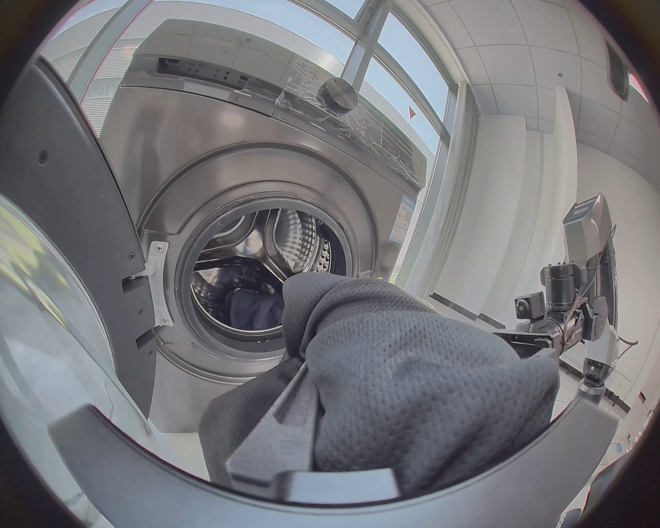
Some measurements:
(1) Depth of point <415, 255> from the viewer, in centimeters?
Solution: ~184.5 cm
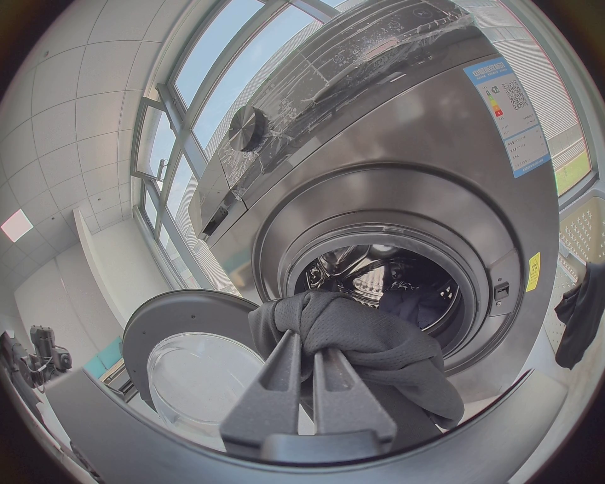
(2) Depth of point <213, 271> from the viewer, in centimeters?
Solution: ~202.1 cm
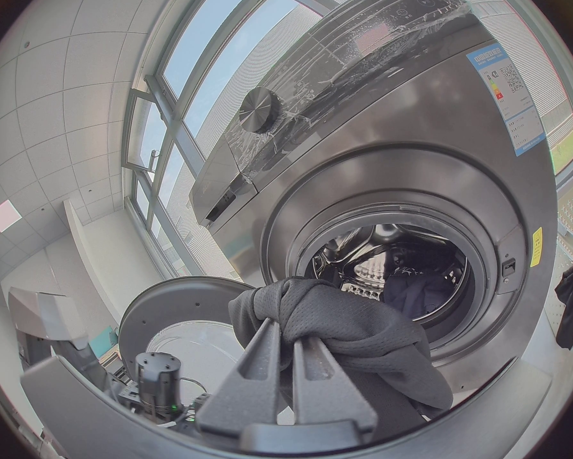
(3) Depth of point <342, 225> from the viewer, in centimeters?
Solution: ~20.7 cm
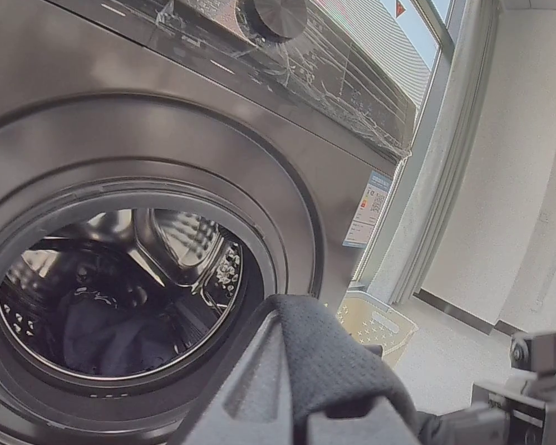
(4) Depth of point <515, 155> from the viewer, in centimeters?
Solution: ~180.9 cm
